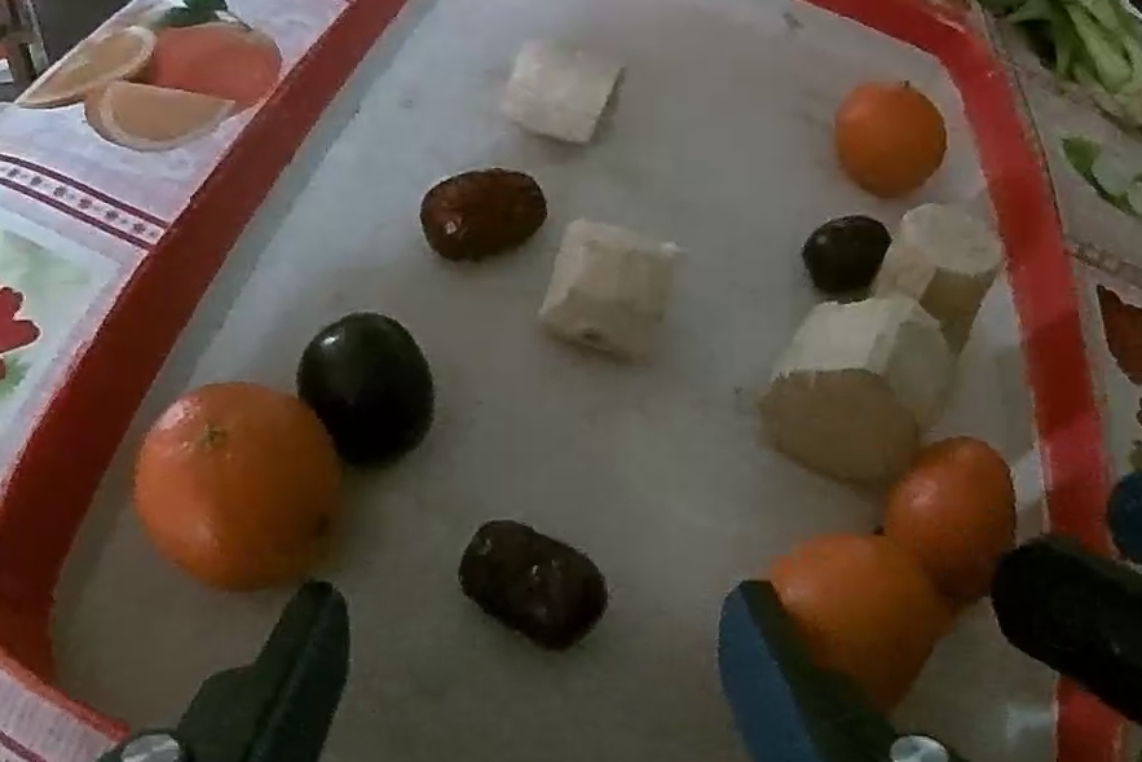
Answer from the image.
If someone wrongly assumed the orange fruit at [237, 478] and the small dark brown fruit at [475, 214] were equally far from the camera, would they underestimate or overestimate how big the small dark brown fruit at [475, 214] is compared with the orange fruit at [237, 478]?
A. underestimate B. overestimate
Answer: A. underestimate
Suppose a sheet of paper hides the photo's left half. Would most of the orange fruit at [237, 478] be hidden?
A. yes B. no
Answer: A. yes
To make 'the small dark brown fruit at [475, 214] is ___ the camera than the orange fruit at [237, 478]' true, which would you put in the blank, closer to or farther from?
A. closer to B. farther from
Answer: B. farther from
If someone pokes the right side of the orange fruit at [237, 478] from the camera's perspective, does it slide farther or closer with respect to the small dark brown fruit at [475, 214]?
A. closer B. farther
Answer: B. farther
